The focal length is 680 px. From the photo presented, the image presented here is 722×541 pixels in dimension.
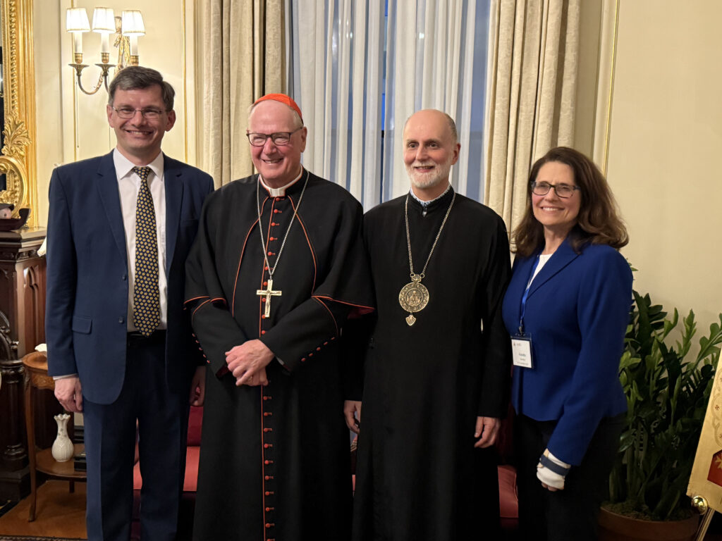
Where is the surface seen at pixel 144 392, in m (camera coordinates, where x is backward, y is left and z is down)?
(-2.36, 0.75, 0.42)

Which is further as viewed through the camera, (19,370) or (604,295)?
(19,370)

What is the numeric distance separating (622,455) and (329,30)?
9.22 ft

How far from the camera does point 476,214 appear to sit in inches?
92.1

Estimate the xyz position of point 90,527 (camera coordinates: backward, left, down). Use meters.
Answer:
(-2.39, 0.96, 0.91)

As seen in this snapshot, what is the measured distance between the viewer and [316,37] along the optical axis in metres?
4.04

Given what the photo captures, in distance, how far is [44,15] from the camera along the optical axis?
13.1ft

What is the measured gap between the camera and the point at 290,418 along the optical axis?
2.28 m

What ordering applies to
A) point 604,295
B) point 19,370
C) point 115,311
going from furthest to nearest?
point 19,370 → point 115,311 → point 604,295

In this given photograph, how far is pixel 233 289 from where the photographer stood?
91.7 inches

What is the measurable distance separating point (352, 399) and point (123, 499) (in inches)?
35.3

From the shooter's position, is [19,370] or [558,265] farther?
[19,370]

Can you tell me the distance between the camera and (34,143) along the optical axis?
402 cm

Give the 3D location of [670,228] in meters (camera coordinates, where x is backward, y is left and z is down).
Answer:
(-3.52, -1.61, -0.22)

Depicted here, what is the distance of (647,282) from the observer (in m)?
3.59

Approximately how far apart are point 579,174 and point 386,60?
7.47 feet

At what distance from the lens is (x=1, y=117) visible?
3930mm

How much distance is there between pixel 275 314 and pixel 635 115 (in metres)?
2.43

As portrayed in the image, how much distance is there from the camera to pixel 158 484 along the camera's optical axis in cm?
243

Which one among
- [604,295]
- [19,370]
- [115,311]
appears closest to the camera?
[604,295]

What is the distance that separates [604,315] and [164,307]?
1429 mm

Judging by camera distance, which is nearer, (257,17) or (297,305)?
(297,305)

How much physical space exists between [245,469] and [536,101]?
2.57 metres
